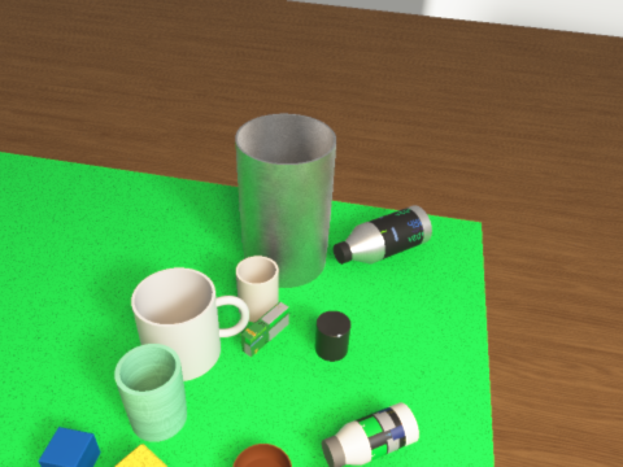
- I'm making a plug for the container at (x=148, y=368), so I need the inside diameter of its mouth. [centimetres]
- About 5 cm.
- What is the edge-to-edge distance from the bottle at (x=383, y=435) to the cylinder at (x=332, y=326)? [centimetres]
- About 9 cm.
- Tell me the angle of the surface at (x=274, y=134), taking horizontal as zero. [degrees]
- About 90°.
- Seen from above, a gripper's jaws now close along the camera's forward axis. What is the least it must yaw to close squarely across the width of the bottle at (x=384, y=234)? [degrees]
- About 31°.
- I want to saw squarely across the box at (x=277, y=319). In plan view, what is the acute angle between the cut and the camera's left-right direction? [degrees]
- About 37°.
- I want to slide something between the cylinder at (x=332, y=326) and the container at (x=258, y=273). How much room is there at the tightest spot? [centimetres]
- About 7 cm.
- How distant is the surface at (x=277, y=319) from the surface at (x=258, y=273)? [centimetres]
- About 7 cm.
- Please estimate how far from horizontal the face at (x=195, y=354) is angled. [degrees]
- About 90°.
